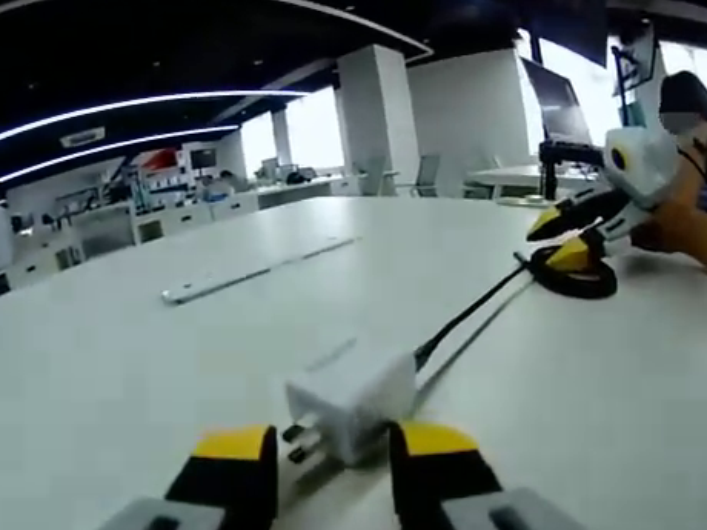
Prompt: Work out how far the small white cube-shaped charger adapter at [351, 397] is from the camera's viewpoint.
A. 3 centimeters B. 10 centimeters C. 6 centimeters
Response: B

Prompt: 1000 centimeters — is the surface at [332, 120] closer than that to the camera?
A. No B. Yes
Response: B

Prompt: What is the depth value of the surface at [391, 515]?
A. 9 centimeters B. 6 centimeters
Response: A

